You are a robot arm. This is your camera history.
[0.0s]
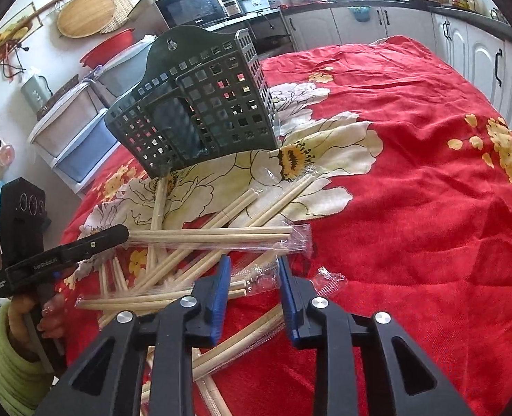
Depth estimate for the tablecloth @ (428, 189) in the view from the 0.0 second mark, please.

0.115 m

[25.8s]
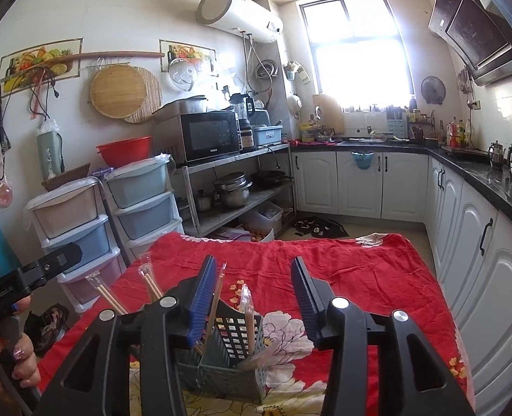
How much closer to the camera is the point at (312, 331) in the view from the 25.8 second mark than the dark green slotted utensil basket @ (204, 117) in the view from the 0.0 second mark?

0.111 m

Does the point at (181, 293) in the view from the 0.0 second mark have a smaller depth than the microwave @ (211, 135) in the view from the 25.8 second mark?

yes

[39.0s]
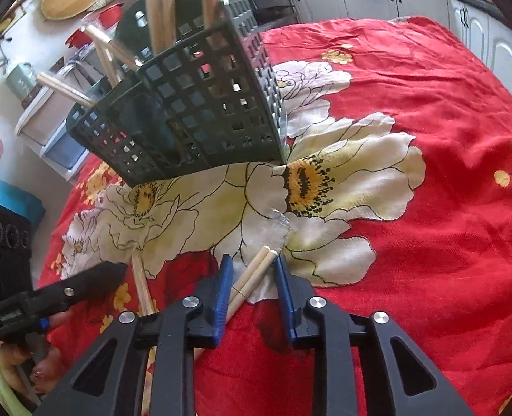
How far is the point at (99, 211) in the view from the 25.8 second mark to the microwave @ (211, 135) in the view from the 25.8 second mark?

0.705 m

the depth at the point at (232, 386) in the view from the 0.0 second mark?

0.088 m

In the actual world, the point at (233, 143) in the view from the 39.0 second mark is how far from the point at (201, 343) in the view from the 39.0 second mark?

0.121 m

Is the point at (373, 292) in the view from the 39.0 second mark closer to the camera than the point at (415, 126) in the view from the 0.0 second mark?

yes

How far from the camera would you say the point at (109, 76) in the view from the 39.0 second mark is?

0.141 m

